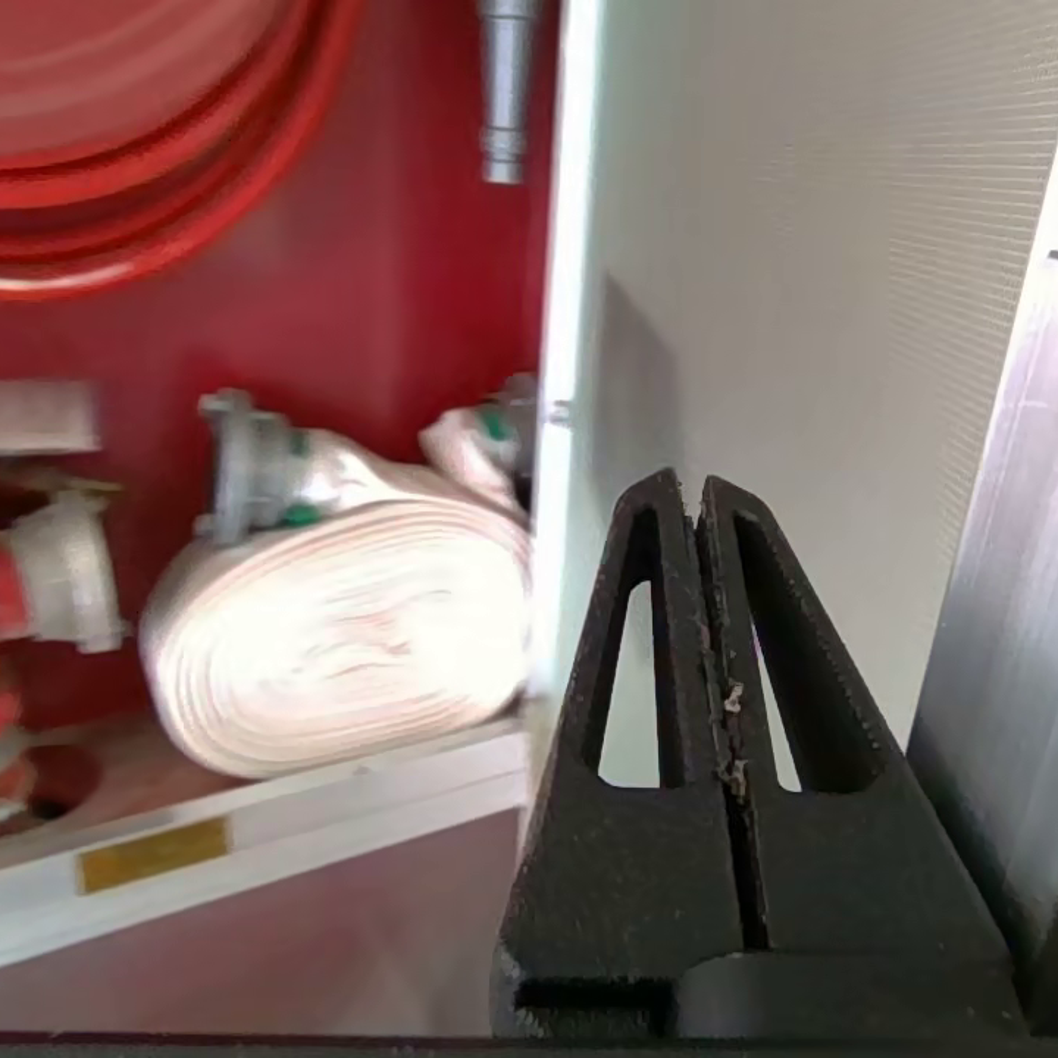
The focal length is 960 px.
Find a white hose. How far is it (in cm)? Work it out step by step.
Position in the image: (335, 634)
Edge pixels: (141, 639), (528, 545)
Apparent span = sqrt((528 - 141)^2 + (639 - 545)^2) = 398 px
Actual span: about 27.7 cm
Distance from the camera = focal length * actual span / apparent span = 960 * 27.7 / 398 = 66.8 cm
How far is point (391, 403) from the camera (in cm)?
76.2
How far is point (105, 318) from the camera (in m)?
0.634
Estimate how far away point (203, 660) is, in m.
0.637
